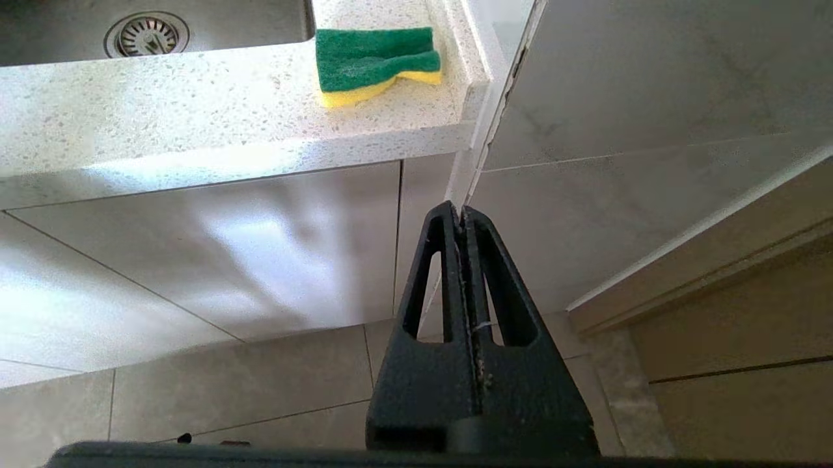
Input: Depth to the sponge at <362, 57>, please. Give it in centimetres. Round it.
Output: 34 centimetres
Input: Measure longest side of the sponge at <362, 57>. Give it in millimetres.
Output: 96 millimetres
